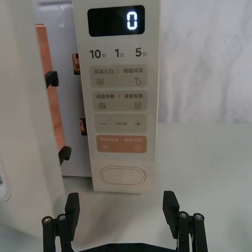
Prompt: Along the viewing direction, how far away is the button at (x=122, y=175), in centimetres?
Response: Its depth is about 27 centimetres.

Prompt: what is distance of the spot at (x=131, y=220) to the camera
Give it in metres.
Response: I'd say 0.25 metres.

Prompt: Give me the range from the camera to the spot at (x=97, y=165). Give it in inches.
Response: 10 inches or so.

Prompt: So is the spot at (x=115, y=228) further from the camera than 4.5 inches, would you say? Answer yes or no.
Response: yes

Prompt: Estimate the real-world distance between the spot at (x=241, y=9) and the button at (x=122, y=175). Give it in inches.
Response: I'd say 18 inches.

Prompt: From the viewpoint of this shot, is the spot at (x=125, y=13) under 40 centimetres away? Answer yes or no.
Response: yes

